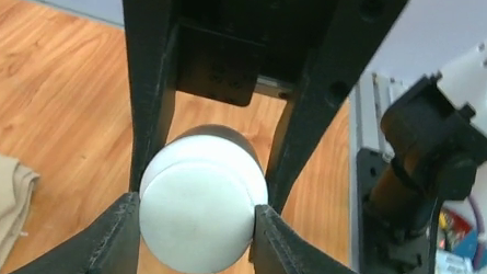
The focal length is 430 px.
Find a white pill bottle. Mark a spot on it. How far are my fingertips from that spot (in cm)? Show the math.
Where the fingertips would meet: at (198, 209), depth: about 14.9 cm
White pill bottle: at (205, 184), depth: about 13.7 cm
Forward = object depth - fingertip depth = 13.7 - 14.9 = -1.2 cm
Right of the fingertips: about 0.2 cm
Down from the fingertips: about -0.9 cm
Total distance = sqrt(forward^2 + right^2 + down^2) = sqrt((-1.2)^2 + 0.2^2 + (-0.9)^2) = 1.5 cm
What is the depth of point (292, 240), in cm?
10.6
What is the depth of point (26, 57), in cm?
54.4
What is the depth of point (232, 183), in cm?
13.7
